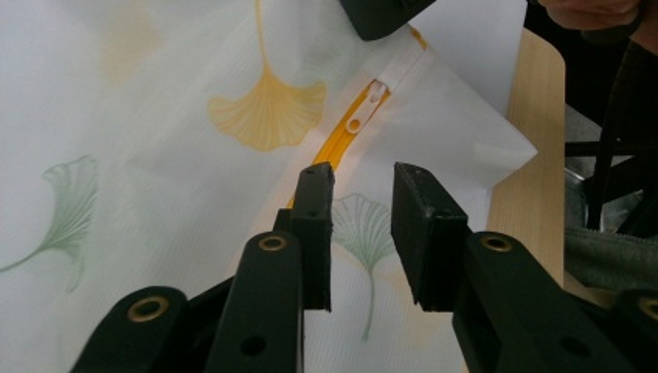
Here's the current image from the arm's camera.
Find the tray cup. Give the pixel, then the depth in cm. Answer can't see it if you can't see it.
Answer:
can't see it
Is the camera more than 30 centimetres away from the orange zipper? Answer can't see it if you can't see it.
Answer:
No.
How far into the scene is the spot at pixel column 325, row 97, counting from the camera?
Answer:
Roughly 18.2 centimetres.
